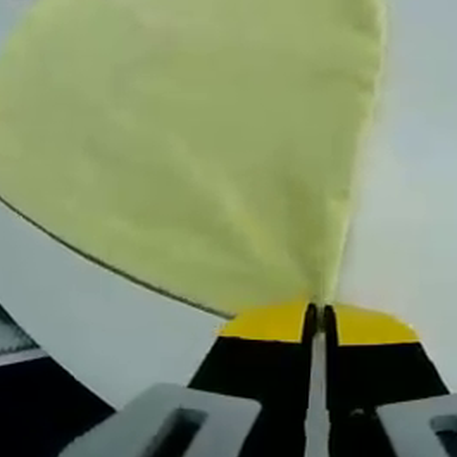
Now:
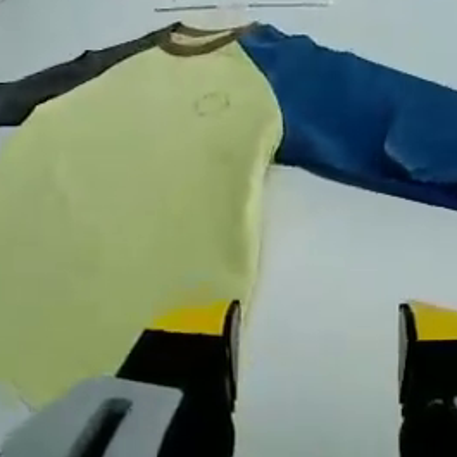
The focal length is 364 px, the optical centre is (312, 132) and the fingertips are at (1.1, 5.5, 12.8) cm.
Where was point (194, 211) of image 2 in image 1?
out of view
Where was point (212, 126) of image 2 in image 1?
out of view
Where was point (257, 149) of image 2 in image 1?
out of view
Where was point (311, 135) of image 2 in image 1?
out of view
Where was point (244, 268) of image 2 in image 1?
[372, 26]
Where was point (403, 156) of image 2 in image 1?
out of view
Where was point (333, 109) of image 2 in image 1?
out of view
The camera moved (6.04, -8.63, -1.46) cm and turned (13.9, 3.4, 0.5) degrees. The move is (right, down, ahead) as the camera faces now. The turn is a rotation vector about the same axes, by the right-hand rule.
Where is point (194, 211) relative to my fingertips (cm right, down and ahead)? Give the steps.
Match in image 1: out of view, so can't triangulate
Depth ≈ 23.8 cm
Right of the camera ≈ -8.2 cm
Down from the camera ≈ 5.5 cm
Offset = (right, down, depth) - fingertips = (-8.2, 5.5, 23.8) - (1.1, 5.5, 12.8) = (-9.3, 0.0, 11.0) cm
Between the fingers? no
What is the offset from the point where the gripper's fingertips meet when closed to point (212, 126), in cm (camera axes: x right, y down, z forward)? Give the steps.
Match in image 1: out of view, so can't triangulate
Depth ≈ 29.6 cm
Right of the camera ≈ -8.3 cm
Down from the camera ≈ -0.5 cm
Offset = (right, down, depth) - fingertips = (-8.3, -0.5, 29.6) - (1.1, 5.5, 12.8) = (-9.4, -6.0, 16.8) cm
Between the fingers? no
